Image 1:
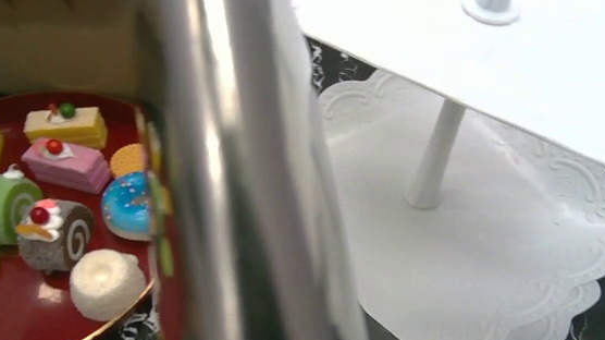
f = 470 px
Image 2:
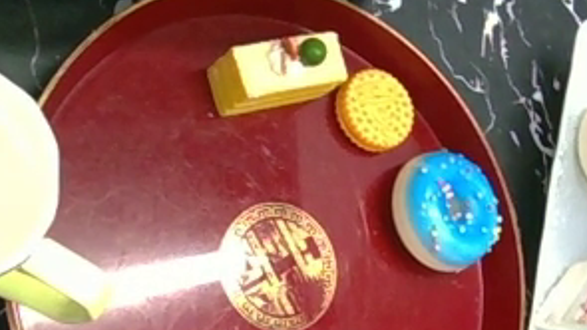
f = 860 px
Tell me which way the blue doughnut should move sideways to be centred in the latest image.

Left.

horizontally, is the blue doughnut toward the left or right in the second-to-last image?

Left.

